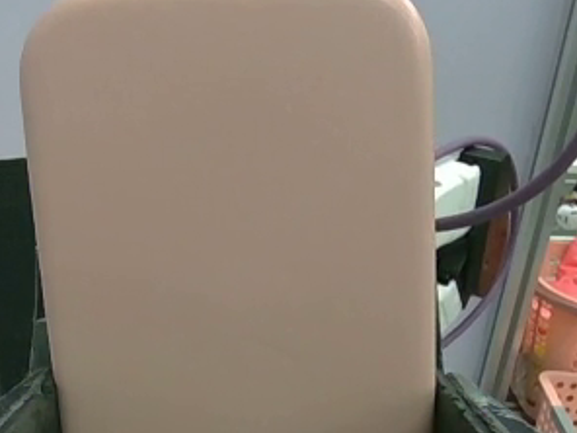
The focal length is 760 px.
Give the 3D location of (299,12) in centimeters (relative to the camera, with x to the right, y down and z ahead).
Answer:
(0.2, -3.3, 12.7)

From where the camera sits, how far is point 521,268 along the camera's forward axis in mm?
798

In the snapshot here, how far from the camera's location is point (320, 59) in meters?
0.128

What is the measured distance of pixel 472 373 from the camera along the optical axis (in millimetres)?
847

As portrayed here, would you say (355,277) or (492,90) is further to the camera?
(492,90)

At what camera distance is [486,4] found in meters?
0.726

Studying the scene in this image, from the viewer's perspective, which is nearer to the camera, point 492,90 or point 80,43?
point 80,43

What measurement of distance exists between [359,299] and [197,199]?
0.107 ft

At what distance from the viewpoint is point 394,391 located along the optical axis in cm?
13.4

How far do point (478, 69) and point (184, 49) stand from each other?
65.8 centimetres

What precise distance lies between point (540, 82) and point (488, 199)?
0.268 meters

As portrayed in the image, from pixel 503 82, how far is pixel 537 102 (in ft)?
0.129

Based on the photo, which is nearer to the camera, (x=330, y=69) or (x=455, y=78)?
(x=330, y=69)

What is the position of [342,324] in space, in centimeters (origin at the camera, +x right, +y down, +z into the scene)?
(0.9, 1.9, 13.3)

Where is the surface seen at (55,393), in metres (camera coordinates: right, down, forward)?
(-0.042, 0.031, 0.131)

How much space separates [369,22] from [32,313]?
0.127m

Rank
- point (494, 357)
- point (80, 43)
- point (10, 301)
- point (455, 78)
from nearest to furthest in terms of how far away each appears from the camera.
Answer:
point (80, 43), point (10, 301), point (455, 78), point (494, 357)

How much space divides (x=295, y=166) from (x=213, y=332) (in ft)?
0.105

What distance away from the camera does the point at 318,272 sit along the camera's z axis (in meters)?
0.132

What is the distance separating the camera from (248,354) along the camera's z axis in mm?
133

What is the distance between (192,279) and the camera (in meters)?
0.131

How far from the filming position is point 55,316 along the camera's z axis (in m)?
0.132

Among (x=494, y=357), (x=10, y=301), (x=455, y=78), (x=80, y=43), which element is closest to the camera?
(x=80, y=43)
